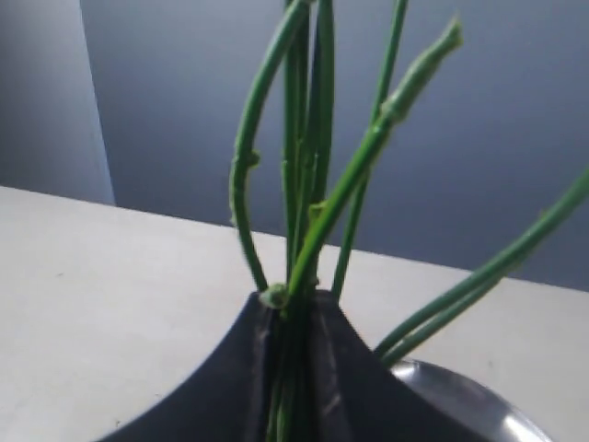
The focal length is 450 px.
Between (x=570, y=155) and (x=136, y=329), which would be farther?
(x=570, y=155)

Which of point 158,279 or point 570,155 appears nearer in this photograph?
point 158,279

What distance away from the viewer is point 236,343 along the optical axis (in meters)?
0.088

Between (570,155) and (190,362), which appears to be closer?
(190,362)

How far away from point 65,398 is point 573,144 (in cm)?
82.8

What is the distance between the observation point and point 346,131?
897 millimetres

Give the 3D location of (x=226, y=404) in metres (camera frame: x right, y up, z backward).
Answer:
(-0.010, -0.030, -0.068)

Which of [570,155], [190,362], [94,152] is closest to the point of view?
[190,362]

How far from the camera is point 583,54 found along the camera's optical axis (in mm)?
726

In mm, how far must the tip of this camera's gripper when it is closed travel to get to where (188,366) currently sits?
414

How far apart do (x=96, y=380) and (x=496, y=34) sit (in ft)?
2.502

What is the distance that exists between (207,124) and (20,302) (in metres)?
0.528

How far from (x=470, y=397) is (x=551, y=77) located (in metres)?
0.561

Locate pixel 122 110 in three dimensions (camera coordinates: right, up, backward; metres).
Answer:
(-0.395, 0.211, -1.058)

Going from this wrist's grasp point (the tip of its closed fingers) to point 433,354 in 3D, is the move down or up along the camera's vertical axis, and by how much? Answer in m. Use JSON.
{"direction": "down", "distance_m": 0.137}

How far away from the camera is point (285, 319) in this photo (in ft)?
0.327

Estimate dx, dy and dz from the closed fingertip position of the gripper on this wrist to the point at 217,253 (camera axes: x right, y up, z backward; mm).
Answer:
(-116, -48, -577)

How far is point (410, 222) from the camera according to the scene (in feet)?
3.052

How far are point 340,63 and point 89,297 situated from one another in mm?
578

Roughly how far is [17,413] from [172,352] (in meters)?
0.152

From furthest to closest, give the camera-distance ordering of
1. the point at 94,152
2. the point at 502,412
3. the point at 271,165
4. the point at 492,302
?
1. the point at 94,152
2. the point at 271,165
3. the point at 492,302
4. the point at 502,412

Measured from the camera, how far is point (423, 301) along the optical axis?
59.4 centimetres

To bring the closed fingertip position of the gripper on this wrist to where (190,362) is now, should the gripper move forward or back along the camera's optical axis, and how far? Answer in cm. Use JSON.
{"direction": "forward", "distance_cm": 37.7}

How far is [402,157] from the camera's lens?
88.2 cm

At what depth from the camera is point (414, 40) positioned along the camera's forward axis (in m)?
0.801

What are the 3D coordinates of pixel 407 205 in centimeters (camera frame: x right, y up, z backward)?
(23.0, -0.8, -91.7)

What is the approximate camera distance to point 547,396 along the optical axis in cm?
45.5
